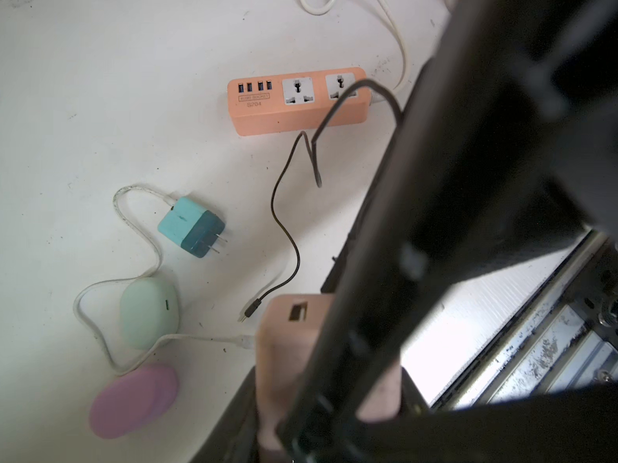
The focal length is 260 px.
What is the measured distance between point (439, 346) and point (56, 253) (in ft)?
1.26

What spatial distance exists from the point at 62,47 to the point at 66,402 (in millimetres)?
396

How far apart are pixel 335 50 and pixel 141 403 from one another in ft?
1.35

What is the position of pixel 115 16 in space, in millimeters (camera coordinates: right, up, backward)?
(-262, 274, -378)

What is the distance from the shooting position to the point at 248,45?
353mm

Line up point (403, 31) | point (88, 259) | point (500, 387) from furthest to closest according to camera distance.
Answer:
point (403, 31), point (88, 259), point (500, 387)

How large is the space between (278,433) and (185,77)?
0.39 m

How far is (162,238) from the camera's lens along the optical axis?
281 mm

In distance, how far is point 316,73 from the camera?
11.73 inches

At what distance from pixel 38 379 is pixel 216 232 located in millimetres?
190

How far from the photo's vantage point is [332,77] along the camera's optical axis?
0.29 metres

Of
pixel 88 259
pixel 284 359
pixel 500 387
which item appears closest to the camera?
pixel 284 359

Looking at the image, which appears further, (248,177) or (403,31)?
(403,31)

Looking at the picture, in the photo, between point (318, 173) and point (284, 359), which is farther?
point (318, 173)

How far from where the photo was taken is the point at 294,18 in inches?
14.38

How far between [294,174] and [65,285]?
24.6 cm

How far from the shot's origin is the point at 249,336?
9.79 inches

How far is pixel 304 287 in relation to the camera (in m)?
0.26

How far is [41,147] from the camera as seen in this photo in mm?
319

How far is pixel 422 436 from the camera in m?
0.05

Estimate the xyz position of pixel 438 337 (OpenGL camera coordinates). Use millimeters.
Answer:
(124, -94, -240)

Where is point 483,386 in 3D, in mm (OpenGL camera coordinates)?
(158, -131, -225)

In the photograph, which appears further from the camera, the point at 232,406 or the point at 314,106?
the point at 314,106
